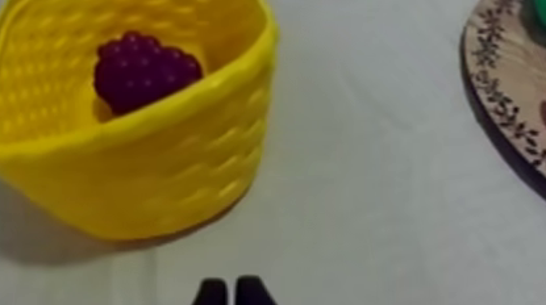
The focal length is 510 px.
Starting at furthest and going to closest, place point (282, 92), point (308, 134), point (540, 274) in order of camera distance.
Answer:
point (282, 92), point (308, 134), point (540, 274)

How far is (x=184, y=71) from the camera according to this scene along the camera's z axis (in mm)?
367

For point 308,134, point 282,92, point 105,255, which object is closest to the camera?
point 105,255

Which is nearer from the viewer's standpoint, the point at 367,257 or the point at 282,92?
the point at 367,257

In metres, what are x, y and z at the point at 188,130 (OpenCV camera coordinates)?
(-0.042, -0.011, 0.253)

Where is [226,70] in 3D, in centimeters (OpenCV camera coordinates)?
(-2.2, -4.0, 24.8)

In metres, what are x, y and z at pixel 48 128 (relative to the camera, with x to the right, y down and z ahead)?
(-0.172, -0.021, 0.364)

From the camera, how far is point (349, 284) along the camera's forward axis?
28.7cm

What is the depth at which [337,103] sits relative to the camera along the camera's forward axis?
0.384 metres

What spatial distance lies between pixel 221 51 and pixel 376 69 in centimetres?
13.0

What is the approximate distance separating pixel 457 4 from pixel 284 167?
0.244 m

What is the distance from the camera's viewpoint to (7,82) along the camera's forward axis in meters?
0.329

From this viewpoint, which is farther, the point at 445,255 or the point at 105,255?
the point at 105,255

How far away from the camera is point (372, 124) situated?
0.365 metres

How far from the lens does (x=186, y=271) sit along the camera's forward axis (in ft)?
1.012

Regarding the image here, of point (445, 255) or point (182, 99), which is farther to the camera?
point (445, 255)

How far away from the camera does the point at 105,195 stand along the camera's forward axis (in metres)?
0.270

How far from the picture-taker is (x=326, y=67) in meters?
0.412

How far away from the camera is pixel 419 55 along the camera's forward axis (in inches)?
15.95

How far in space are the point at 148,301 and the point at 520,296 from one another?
8.85 inches

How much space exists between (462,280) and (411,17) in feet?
0.841

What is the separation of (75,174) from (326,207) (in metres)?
0.158

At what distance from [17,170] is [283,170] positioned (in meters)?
0.176
